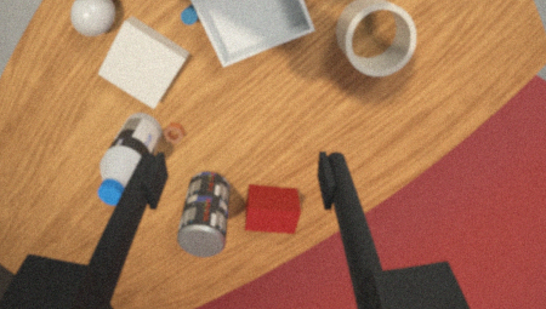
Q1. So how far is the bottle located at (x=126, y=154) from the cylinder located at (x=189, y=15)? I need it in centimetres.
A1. 17.9 centimetres.

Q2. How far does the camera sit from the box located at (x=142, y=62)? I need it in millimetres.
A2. 387 millimetres.

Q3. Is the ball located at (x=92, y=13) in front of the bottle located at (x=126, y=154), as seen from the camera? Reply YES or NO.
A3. YES.

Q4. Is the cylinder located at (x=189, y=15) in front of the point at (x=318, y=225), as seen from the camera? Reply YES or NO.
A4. YES.

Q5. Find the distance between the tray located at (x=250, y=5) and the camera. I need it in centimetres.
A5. 38.1 centimetres.

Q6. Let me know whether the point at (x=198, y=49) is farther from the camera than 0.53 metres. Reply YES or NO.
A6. NO.

